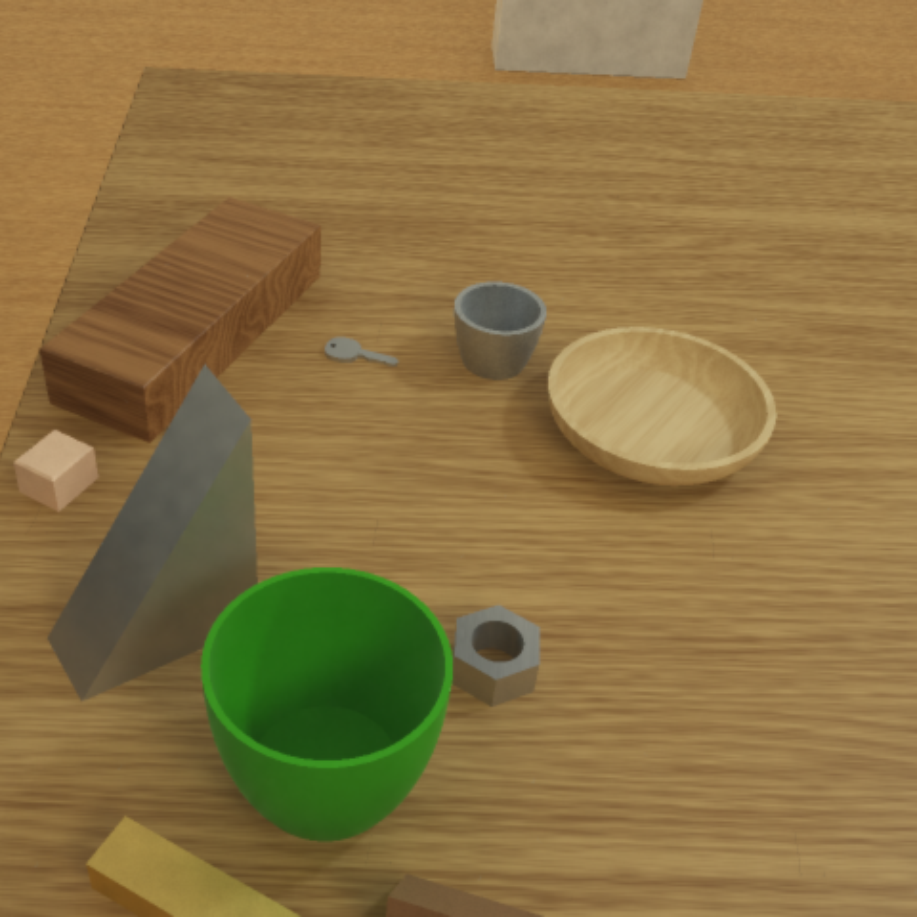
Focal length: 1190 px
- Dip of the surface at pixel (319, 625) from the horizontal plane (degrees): 82
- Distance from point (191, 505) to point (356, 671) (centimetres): 10.4
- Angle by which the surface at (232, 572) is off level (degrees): 90
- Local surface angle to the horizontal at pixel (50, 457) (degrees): 0
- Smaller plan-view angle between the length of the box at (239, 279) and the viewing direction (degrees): 20
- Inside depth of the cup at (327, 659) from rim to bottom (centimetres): 7.3
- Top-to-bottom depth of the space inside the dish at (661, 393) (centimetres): 2.1
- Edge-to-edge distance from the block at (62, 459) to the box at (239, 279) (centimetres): 3.6
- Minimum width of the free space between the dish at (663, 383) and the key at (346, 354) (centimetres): 9.5
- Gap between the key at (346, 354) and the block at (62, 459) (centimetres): 16.6
